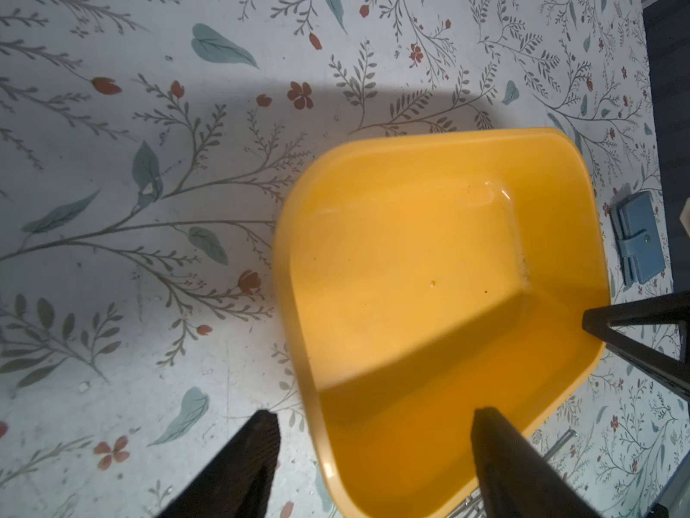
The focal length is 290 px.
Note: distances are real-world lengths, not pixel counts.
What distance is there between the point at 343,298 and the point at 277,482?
100 millimetres

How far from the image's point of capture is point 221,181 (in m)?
0.160

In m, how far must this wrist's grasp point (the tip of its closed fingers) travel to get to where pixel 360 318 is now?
0.089

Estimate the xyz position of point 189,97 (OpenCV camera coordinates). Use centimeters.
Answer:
(-7.8, -7.7, 15.6)

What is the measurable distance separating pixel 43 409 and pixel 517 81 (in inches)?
15.57

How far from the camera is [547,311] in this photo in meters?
0.231

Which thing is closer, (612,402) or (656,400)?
(612,402)

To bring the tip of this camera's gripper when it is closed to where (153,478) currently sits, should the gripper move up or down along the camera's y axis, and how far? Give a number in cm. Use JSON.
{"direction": "down", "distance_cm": 4.4}

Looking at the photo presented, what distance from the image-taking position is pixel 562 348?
20.9 cm

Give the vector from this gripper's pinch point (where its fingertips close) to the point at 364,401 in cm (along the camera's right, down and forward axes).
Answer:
(0.3, 3.2, 8.5)

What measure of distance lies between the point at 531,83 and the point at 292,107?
0.263m

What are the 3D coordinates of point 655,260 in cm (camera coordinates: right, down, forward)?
(41.9, 0.1, 35.1)

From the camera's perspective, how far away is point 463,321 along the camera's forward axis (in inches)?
8.57

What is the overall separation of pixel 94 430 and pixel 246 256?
0.093 m

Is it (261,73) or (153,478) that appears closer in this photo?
(153,478)

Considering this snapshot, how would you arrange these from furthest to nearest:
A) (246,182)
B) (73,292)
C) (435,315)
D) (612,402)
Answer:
(612,402) → (435,315) → (246,182) → (73,292)

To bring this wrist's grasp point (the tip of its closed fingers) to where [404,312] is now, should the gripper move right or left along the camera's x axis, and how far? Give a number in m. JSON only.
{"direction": "right", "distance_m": 0.032}

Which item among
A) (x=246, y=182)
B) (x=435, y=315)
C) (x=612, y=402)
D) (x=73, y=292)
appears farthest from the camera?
(x=612, y=402)

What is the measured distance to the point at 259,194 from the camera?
168 mm

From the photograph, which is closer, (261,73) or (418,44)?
(261,73)

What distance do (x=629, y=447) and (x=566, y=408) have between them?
0.161 m

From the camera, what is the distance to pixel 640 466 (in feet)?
1.128

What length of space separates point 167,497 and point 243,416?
4.2 cm

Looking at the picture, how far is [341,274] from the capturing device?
179 mm

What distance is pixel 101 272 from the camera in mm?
139

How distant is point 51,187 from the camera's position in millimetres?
134

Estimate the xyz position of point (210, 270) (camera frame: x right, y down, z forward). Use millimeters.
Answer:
(-68, 5, 156)
